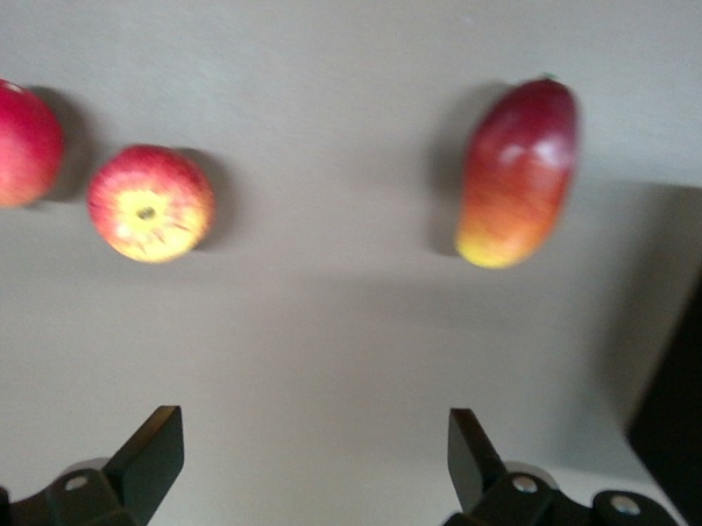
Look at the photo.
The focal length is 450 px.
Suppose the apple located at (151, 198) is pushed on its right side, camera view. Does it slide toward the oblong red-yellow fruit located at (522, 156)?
no
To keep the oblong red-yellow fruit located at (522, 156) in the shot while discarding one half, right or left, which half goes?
left
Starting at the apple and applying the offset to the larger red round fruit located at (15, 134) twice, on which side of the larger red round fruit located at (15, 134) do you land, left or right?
left
